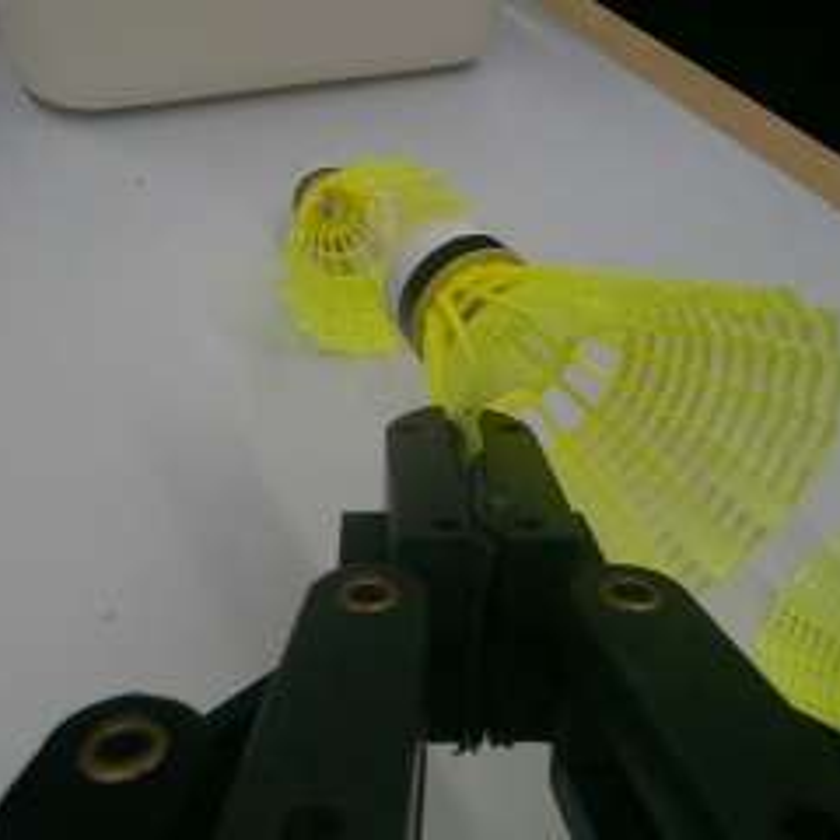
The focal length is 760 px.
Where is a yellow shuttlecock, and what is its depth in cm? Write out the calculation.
Position in the image: (369, 201)
Edges: (315, 336), (399, 163)
Apparent span = √((399 − 315)² + (336 − 163)²) = 192 px
Real span ≈ 6.2 cm
Depth = focal length × real span / apparent span = 760 × 6.2 / 192 = 24.5 cm
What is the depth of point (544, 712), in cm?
8.0
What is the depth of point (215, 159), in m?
0.32
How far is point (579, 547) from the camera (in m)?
0.08
